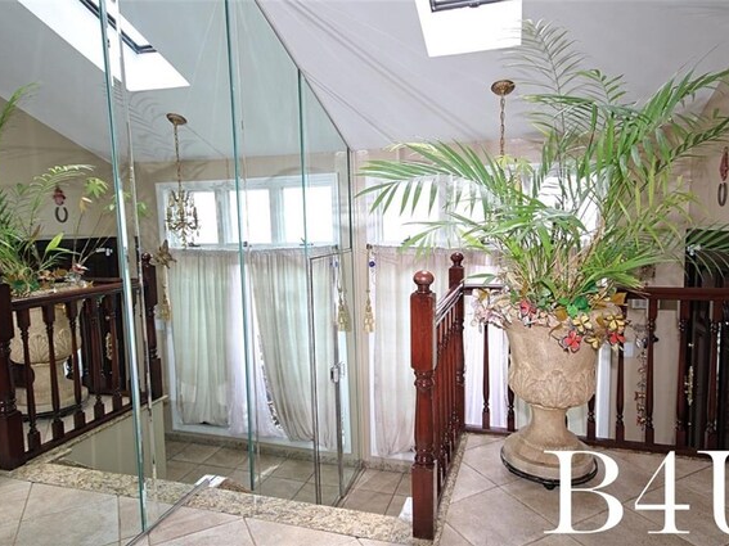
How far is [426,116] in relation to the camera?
11.8ft

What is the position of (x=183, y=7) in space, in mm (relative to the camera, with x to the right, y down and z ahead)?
(-953, -1401, 2508)

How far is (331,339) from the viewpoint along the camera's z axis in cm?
406

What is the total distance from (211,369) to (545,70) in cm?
246

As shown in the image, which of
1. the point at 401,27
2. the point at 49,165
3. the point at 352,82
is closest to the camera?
the point at 49,165

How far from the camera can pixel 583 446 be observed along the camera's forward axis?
1963mm

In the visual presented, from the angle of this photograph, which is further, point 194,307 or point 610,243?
point 194,307

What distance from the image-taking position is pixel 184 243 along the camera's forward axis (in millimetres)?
2285

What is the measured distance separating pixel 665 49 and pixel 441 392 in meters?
2.36

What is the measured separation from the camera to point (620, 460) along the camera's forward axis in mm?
2096

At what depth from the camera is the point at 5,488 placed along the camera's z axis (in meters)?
1.51

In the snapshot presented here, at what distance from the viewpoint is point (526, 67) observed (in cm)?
282

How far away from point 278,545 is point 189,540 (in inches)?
13.6

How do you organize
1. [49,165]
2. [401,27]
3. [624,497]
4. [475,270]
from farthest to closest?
[475,270]
[401,27]
[624,497]
[49,165]

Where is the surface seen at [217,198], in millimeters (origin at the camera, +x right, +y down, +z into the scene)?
(-783, -399, 2544)

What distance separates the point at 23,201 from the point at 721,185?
11.1 ft

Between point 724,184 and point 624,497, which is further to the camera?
point 724,184

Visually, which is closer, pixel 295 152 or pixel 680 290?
pixel 680 290

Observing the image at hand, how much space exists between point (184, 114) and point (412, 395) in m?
3.07

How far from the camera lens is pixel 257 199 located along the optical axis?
124 inches

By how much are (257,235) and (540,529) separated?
2.26m

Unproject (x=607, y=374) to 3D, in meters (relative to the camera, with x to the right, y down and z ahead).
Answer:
(1.99, 0.83, 3.78)

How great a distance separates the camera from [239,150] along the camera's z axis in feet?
9.03
